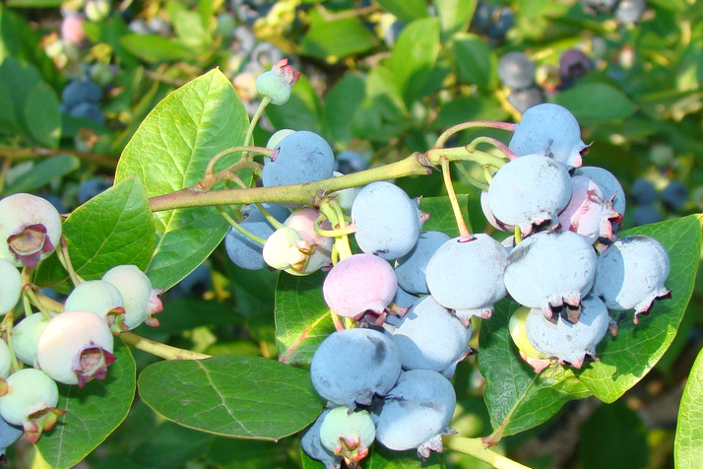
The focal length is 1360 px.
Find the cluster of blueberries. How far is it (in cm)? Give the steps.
Pixel: (449, 278)
Edge pixels: (237, 263), (653, 240)
Size in the image = sqrt((653 - 237)**2 + (263 - 240)**2) = 417 px
True size ~ 6.6 cm
Distance = focal length * true size / size in the image = 1360 * 6.6 / 417 = 21.5 cm
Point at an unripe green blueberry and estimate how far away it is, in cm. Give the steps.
Pixel: (76, 347)
Edge pixels: (43, 369), (107, 324)
Size in the image = sqrt((107 - 43)**2 + (369 - 324)**2) = 78 px
True size ~ 1.2 cm
Distance = focal length * true size / size in the image = 1360 * 1.2 / 78 = 20.9 cm
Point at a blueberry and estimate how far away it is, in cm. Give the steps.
Pixel: (354, 367)
Edge pixels: (310, 378), (397, 353)
Size in the image = sqrt((397 - 310)**2 + (378 - 353)**2) = 91 px
True size ~ 1.4 cm
Distance = focal length * true size / size in the image = 1360 * 1.4 / 91 = 20.9 cm
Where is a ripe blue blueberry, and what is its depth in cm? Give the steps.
Pixel: (551, 270)
Edge pixels: (507, 290), (593, 251)
Size in the image = sqrt((593 - 507)**2 + (290 - 251)**2) = 94 px
True size ~ 1.4 cm
Distance = focal length * true size / size in the image = 1360 * 1.4 / 94 = 20.3 cm
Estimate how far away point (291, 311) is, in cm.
24.2
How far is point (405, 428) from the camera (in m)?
0.21
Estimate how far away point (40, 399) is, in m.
0.21
